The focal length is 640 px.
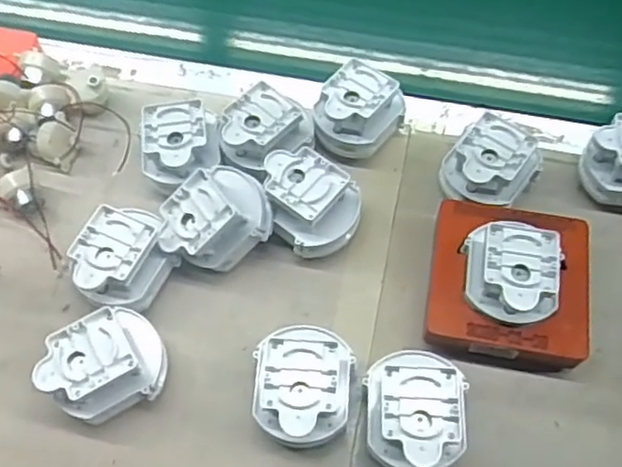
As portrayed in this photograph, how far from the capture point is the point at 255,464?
39.4 cm

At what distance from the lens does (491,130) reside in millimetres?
442

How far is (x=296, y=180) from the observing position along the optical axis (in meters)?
0.43

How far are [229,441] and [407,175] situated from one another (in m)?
0.23

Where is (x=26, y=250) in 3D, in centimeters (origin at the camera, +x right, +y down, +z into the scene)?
(-20.3, 1.2, 45.7)

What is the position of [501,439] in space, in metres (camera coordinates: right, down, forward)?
(0.118, 0.127, 0.395)

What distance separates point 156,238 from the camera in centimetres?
42.3

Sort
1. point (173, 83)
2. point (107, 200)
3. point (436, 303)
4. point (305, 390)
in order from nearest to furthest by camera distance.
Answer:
1. point (305, 390)
2. point (436, 303)
3. point (107, 200)
4. point (173, 83)

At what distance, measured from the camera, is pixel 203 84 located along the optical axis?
53.1cm

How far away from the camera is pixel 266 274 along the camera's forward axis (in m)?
0.45

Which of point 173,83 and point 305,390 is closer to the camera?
point 305,390

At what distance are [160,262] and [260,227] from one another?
0.230 feet

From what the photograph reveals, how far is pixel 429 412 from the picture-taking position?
0.36 metres

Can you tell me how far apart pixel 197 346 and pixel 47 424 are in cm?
10.5

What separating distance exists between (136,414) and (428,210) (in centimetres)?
24.3

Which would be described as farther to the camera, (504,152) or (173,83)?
(173,83)

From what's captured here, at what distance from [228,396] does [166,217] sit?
124 millimetres

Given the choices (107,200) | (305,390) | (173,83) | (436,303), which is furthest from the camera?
(173,83)

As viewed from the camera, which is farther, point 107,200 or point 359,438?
point 107,200

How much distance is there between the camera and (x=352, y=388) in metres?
0.41

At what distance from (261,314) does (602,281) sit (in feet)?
0.76

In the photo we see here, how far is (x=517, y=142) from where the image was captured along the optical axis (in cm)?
43.7

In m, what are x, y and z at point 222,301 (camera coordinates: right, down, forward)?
(-0.062, 0.048, 0.447)
